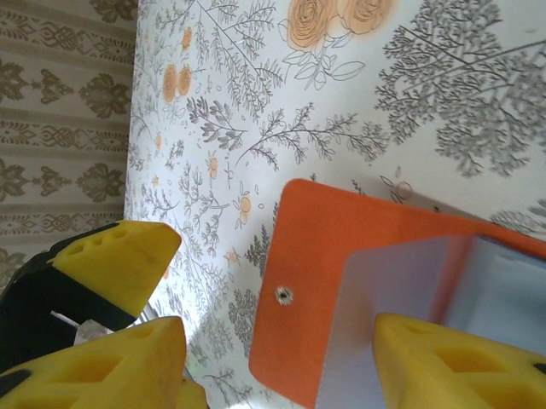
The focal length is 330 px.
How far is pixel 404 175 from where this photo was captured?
0.471ft

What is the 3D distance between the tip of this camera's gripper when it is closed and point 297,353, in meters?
0.054

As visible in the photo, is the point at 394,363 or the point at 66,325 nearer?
the point at 394,363

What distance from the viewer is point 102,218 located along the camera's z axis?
0.577 meters

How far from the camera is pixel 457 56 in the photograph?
12.5cm

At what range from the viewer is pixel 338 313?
0.342 feet

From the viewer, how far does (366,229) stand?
0.123m

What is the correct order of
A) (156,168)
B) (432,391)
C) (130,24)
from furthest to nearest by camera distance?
(130,24)
(156,168)
(432,391)

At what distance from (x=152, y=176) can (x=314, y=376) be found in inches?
13.23

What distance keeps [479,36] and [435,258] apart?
0.269ft

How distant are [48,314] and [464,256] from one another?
198 mm

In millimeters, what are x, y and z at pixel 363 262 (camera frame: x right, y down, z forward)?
(26, 18, 99)

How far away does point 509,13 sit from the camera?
112mm

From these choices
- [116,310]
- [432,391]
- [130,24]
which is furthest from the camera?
[130,24]

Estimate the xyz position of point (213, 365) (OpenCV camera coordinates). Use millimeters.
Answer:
(-54, 141, 290)

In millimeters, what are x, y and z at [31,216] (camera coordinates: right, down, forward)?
(-379, 20, 511)

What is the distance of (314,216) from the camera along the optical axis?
0.434 ft

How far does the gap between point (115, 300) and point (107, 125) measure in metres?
0.431

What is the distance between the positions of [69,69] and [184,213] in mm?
331

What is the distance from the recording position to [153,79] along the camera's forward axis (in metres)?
0.393

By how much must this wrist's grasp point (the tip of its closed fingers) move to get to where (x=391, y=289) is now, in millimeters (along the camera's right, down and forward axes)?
(35, -9, 10)

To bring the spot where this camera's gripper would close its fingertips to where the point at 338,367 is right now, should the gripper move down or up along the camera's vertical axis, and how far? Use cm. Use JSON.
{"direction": "down", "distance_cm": 1.8}

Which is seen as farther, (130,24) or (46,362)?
(130,24)

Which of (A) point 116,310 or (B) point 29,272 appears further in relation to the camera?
(A) point 116,310

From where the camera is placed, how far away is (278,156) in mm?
212

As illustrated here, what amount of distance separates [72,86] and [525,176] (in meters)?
0.566

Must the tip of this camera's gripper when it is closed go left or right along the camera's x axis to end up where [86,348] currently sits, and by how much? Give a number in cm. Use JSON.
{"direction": "left", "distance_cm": 4.3}
